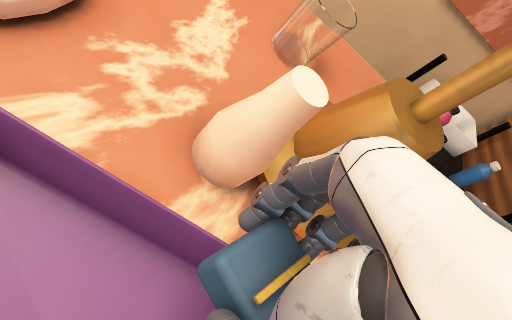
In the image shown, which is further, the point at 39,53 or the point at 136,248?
the point at 39,53

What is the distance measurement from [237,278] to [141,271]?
0.146 meters

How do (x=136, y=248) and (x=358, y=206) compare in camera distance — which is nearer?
(x=358, y=206)

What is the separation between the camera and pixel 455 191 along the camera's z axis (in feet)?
0.339

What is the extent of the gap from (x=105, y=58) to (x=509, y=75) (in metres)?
0.337

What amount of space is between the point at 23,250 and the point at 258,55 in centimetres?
33.6

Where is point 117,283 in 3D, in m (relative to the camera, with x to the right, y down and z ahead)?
(-0.098, 0.087, 0.279)

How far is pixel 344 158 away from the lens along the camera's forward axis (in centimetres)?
13.4

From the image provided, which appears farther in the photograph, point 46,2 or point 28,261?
point 46,2

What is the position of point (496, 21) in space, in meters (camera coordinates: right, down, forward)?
(0.708, -0.408, 1.164)

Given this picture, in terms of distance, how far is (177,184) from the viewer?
0.344m

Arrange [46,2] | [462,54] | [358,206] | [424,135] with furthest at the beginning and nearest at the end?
[462,54]
[424,135]
[46,2]
[358,206]

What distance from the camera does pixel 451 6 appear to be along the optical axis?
1.192 metres

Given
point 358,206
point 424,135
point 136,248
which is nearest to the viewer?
point 358,206

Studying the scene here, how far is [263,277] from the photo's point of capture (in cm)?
18.0

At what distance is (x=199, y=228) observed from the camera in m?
0.270

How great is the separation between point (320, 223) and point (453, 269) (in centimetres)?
13.2

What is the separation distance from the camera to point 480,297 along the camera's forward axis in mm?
70

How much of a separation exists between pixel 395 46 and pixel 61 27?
3.974ft

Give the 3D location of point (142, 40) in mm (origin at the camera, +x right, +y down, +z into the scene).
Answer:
(-112, -118, 389)

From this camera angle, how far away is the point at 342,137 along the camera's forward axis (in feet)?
1.242

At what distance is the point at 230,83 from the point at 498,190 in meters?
1.084

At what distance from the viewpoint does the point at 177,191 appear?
13.44 inches
